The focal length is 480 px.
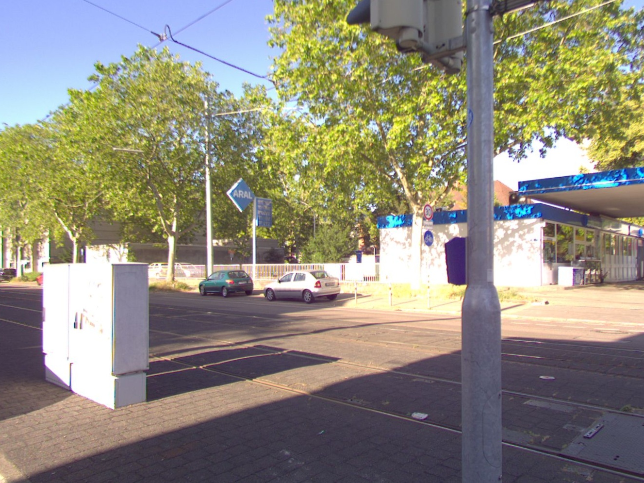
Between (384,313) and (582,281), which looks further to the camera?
(582,281)

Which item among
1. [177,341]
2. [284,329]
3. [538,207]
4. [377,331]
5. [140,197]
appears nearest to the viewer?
[177,341]

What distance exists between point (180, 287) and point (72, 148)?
9863mm

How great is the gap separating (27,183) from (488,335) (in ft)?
160

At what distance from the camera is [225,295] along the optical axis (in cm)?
2590

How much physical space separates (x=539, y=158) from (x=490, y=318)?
9.03m

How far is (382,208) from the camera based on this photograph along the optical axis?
62.3 meters

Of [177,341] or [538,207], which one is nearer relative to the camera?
[177,341]

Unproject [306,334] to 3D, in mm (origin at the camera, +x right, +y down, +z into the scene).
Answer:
(-291, 1828, 9739)

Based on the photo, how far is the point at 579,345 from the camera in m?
7.87

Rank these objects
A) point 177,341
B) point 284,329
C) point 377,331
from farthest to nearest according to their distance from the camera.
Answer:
point 284,329 > point 377,331 > point 177,341

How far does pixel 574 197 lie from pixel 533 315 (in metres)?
11.8

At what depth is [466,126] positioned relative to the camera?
73.4 inches

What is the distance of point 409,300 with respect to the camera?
20119 millimetres

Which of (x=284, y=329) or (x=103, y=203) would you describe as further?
(x=103, y=203)

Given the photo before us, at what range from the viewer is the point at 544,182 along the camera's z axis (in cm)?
2190

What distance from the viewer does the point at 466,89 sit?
1.81 meters

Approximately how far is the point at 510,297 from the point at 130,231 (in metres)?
64.1

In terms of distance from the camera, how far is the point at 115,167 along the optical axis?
3430cm

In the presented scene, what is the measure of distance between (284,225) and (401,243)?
114ft

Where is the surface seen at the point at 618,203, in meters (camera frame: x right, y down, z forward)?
(16.21, -2.04, 25.62)

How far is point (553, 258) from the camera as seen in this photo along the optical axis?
24.1m

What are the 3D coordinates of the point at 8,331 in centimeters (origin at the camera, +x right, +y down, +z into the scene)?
(-699, 197, 1124)
